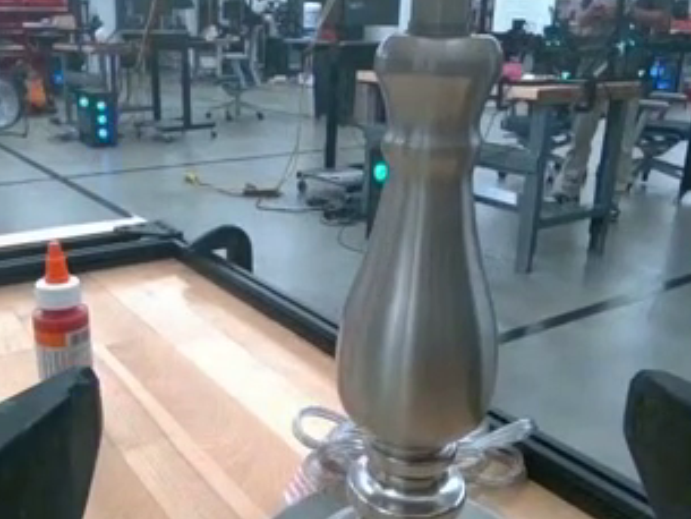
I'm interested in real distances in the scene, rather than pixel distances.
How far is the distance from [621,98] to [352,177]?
138.5 cm

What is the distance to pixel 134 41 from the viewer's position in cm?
491.6

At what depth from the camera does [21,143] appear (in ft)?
15.354

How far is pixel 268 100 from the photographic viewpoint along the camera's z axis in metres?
5.344

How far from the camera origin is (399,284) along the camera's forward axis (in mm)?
257

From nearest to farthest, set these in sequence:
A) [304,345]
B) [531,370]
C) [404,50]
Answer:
[404,50] → [304,345] → [531,370]

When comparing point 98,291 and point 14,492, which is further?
point 98,291

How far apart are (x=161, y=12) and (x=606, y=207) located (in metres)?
3.122

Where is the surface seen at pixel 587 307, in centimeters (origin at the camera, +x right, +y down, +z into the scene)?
(97.4, 19.6, 306.1)

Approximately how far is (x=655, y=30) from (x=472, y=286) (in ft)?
14.282

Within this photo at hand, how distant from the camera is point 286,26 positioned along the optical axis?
511.3cm

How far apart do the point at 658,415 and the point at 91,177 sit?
4.438 metres

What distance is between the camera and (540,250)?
3.762 meters

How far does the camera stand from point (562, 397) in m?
2.288

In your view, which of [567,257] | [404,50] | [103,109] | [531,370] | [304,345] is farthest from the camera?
[103,109]

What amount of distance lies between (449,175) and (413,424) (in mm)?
91

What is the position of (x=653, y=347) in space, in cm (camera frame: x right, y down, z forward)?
(109.2, 31.8, 270.1)

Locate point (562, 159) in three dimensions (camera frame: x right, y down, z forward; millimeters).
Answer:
(1082, -496, 3824)

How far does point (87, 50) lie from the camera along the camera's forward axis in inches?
189.61

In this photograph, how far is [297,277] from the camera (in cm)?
291.7

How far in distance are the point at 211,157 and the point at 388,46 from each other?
460.1cm

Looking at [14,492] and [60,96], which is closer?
[14,492]

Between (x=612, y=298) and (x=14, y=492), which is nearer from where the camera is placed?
(x=14, y=492)
